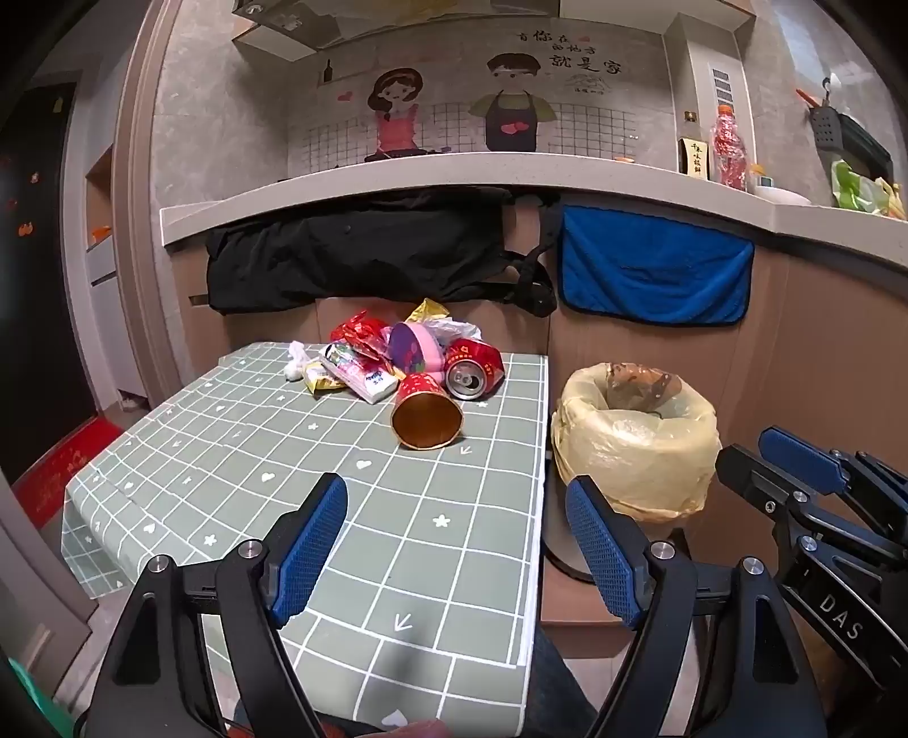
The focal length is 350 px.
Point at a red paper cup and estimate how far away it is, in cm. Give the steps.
Pixel: (427, 419)
Endpoints: (397, 437), (446, 393)
Size in the image = √((446 − 397)² + (437 − 393)²) = 66 px
True size ≈ 6.9 cm
Depth = focal length × true size ÷ size in the image = 350 × 6.9 ÷ 66 = 36.6 cm
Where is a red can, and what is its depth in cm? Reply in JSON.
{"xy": [474, 367], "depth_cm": 43.6}
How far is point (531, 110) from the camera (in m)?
0.816
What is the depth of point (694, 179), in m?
0.368
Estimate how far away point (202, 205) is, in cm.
71.5
